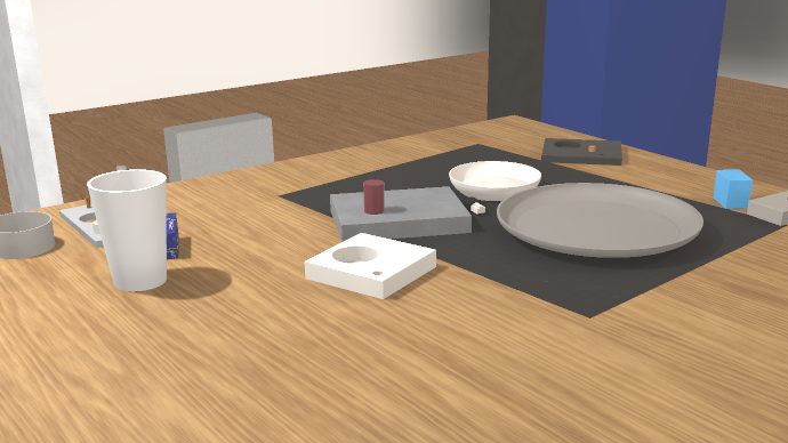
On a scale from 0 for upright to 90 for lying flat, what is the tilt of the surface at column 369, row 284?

roughly 1 deg

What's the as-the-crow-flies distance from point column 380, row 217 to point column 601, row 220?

roughly 25.7 cm

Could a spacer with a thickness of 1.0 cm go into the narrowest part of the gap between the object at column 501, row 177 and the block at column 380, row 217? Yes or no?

yes

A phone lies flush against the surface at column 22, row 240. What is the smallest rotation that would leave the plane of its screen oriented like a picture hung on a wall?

roughly 1 deg

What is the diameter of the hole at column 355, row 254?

roughly 4.8 cm

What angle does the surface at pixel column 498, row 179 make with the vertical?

roughly 88 deg

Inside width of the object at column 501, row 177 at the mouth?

roughly 11.5 cm

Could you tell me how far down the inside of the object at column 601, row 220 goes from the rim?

roughly 1.6 cm

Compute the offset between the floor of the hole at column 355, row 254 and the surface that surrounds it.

roughly 1.7 cm

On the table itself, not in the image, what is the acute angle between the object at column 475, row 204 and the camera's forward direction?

roughly 24 deg

